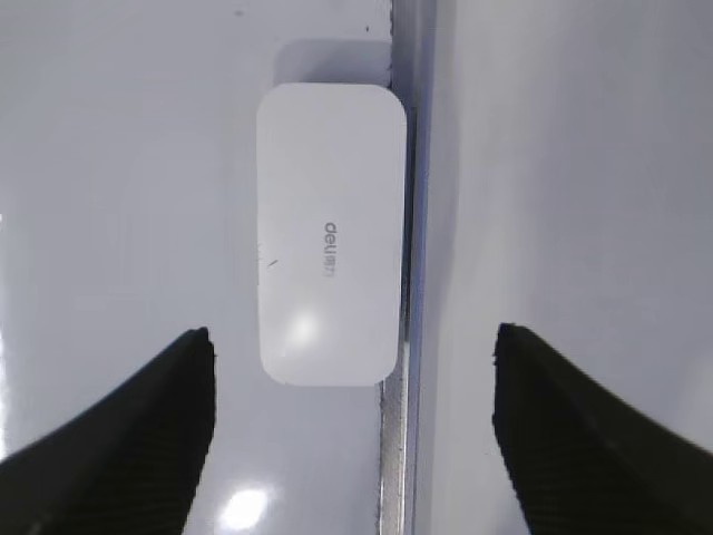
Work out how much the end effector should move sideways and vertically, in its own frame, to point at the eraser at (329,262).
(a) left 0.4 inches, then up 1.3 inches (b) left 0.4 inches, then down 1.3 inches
b

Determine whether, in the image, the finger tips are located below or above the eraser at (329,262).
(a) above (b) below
b

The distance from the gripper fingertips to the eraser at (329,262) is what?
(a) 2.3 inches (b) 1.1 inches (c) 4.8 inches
c

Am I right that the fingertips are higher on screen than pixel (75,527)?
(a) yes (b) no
a

